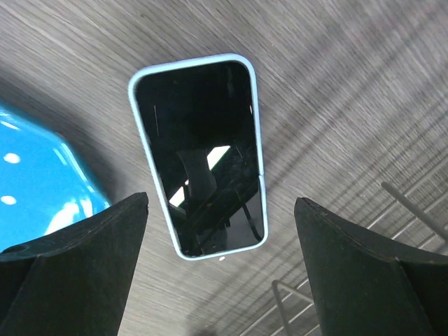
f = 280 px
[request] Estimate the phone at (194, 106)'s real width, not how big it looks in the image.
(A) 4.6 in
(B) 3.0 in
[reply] (B)
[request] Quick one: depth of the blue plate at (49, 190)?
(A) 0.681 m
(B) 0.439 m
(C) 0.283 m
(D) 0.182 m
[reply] (D)
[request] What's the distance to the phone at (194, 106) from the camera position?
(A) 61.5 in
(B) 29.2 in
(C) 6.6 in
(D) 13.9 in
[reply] (C)
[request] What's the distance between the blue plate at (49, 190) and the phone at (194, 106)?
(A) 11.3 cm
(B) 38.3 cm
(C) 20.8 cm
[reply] (A)
